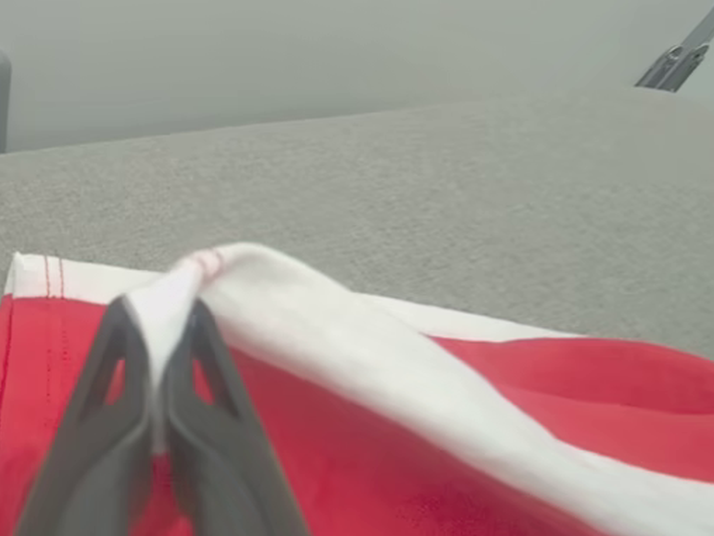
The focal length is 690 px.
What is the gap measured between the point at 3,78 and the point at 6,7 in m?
0.06

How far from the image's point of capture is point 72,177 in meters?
0.27

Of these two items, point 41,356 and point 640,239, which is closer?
point 41,356

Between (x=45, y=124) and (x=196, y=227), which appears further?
(x=45, y=124)

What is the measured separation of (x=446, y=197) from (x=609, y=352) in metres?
0.12

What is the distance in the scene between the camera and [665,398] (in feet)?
0.88

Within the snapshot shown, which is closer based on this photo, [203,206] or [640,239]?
[203,206]

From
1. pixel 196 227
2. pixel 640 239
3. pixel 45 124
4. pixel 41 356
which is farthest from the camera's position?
pixel 45 124

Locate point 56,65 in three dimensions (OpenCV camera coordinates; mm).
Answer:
(-244, -170, 528)

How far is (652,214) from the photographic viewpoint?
1.468 feet

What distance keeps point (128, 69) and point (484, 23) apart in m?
0.42

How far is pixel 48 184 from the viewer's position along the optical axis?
0.26 m

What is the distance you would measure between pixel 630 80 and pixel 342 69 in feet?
1.80

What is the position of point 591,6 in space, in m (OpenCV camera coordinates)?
(0.269, -0.311, 0.902)

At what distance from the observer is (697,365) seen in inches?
11.22

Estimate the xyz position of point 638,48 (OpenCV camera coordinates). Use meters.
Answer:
(0.370, -0.298, 1.045)

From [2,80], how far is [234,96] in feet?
0.79

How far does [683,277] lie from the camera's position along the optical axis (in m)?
0.41

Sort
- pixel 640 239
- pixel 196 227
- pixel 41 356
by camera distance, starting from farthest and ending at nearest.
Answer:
pixel 640 239
pixel 196 227
pixel 41 356

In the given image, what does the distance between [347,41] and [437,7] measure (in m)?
0.10

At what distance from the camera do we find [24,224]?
0.24 m

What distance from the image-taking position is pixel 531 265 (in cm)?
35.1

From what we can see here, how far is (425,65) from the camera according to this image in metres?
0.81
